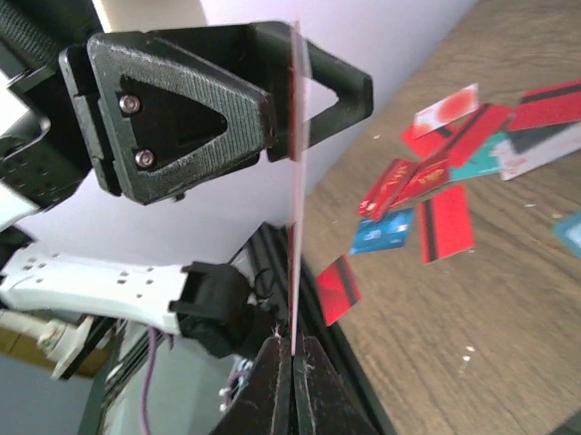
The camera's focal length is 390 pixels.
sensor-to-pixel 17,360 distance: 3102 mm
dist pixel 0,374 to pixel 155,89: 3812 mm
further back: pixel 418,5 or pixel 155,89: pixel 418,5
